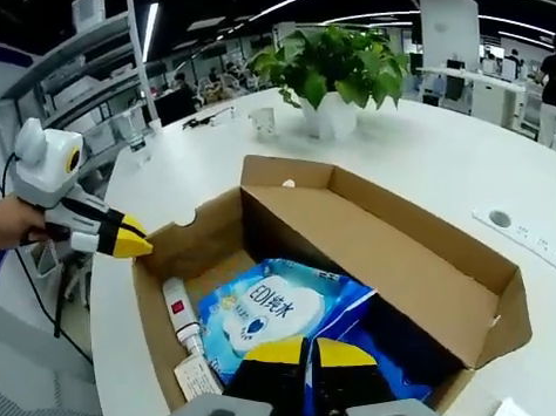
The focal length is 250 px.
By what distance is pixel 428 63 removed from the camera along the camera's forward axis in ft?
12.37

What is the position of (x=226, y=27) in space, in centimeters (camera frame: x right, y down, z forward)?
(-150.0, -476.6, 520.6)

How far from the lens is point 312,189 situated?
355 millimetres

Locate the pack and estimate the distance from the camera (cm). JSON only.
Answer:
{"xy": [269, 306], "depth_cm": 15.7}

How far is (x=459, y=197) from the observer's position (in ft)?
1.08

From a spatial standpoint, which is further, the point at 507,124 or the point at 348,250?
the point at 507,124

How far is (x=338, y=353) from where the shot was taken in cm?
8.3

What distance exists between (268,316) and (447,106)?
4.52 m

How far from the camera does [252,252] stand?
1.042 feet

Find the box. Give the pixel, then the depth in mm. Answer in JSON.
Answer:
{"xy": [391, 254], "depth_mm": 206}

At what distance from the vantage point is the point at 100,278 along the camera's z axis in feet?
1.15

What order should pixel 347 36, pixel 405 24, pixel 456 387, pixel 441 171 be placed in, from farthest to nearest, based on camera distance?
pixel 405 24 > pixel 347 36 > pixel 441 171 > pixel 456 387

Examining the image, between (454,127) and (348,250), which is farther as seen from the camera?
(454,127)

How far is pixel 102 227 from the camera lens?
8.05 inches

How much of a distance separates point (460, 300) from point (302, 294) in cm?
13.2

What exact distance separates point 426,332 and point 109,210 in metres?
0.32

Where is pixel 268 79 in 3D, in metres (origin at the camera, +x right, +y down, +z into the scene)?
(-0.031, -0.310, 0.541)

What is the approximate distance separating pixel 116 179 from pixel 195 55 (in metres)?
6.23

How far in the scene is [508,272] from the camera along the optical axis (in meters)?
0.16
